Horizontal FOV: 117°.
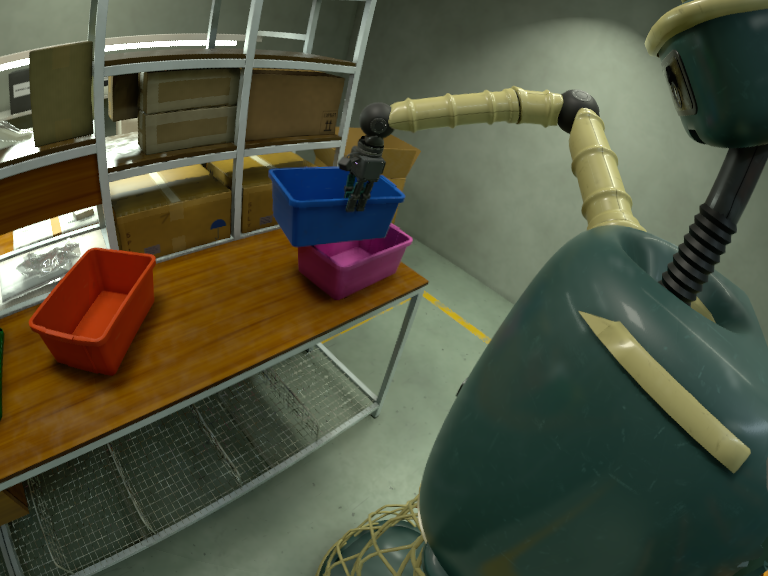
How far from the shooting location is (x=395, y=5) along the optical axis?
8.881ft

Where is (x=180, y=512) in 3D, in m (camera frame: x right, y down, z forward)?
(-0.823, 0.908, 1.172)

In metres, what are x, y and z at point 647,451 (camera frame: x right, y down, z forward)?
(0.175, 0.109, 0.190)

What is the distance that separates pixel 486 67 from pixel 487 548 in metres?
2.929

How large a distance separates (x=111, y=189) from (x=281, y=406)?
124.3 cm

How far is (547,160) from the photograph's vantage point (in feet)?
7.772

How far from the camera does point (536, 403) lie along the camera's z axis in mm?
273

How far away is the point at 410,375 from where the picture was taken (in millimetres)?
2096

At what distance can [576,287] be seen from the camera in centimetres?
26.8

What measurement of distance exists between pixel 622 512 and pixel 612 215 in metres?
0.511

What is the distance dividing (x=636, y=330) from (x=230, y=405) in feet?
5.901

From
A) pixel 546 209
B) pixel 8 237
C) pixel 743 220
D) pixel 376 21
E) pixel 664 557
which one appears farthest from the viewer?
pixel 376 21

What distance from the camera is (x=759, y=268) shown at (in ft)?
4.915

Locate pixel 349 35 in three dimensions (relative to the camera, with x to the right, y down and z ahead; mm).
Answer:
(-344, -2519, 3149)

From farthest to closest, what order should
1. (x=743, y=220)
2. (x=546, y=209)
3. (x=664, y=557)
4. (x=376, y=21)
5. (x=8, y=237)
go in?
(x=376, y=21)
(x=546, y=209)
(x=743, y=220)
(x=8, y=237)
(x=664, y=557)

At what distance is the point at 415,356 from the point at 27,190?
2.055 meters

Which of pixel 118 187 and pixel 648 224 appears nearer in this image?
pixel 118 187

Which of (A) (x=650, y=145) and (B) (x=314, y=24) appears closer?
(B) (x=314, y=24)

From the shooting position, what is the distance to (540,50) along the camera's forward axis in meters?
2.092

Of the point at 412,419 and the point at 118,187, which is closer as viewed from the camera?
the point at 118,187

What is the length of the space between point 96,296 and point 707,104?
1.298 m

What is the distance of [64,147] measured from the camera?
664mm

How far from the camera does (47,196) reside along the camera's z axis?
694 mm
